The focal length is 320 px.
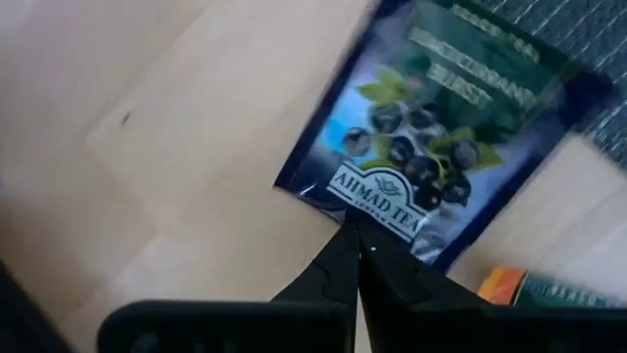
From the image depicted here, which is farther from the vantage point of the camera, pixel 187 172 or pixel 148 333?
pixel 187 172

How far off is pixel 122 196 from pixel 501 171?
0.14 m

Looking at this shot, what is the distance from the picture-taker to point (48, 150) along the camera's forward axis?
0.13 m

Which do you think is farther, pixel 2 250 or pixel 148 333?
pixel 2 250

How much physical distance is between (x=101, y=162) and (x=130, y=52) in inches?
1.78

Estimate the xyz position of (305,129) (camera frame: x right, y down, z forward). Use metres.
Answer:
(-0.004, -0.019, 0.118)

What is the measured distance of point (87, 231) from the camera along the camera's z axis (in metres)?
0.13

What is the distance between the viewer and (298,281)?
6.4cm

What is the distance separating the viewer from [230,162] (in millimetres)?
122

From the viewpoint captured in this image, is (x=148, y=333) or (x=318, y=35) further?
(x=318, y=35)

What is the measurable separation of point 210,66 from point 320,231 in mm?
76

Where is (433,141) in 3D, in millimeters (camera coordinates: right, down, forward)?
(40, -13, 107)

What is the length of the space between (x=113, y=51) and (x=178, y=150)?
48 millimetres

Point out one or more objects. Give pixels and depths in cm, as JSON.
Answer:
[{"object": "dark blue sachet", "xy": [442, 147], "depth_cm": 10.7}]

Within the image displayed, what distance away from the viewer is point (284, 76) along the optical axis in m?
0.12

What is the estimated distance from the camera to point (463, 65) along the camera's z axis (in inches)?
4.12

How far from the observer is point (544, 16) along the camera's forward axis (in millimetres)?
107

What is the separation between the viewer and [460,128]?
0.11 metres
